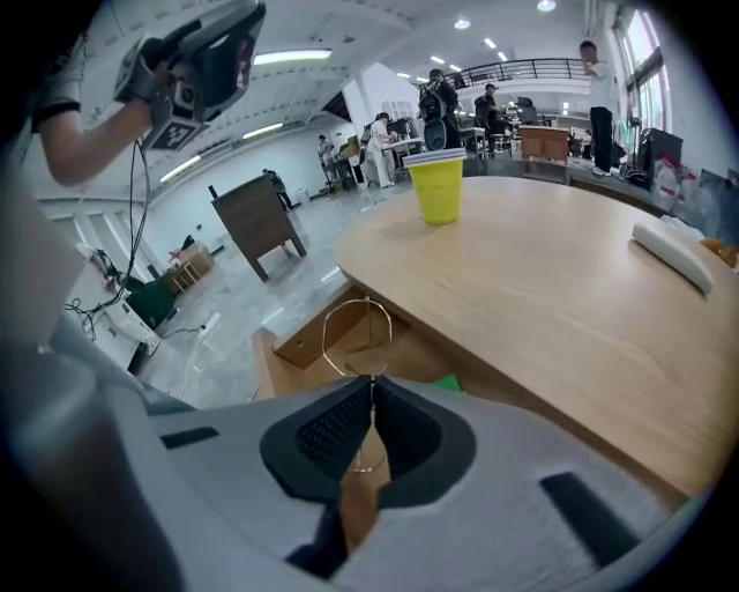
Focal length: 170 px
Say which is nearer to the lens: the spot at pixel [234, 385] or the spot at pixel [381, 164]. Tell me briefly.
Closer: the spot at pixel [234, 385]
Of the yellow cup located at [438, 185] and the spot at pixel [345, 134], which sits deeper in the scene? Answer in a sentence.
The spot at pixel [345, 134] is deeper.
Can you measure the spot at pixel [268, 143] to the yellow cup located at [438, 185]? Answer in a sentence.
I get 6.66 metres.
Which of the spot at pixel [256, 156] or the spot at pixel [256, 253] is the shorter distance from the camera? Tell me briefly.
The spot at pixel [256, 253], it seems.
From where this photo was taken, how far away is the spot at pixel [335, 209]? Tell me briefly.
Estimated at 2.76 metres.
